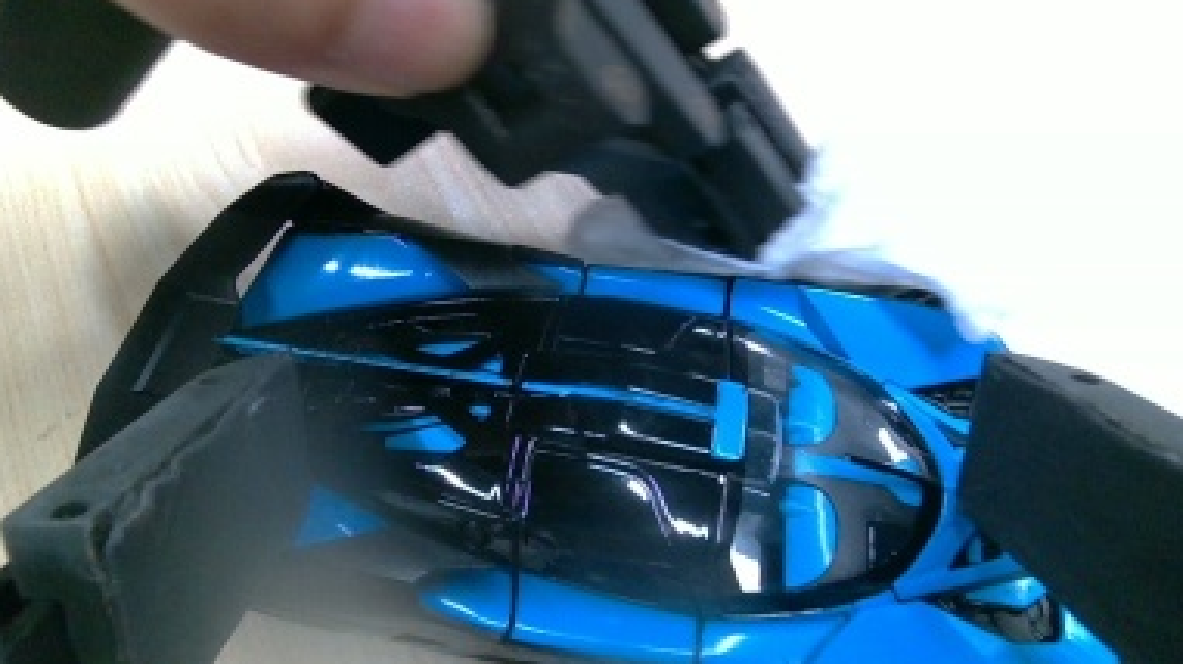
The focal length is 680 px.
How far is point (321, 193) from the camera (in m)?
0.12
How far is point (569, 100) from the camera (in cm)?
7.6
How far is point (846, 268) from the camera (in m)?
0.12
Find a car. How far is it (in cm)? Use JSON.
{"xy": [628, 454], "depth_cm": 8.8}
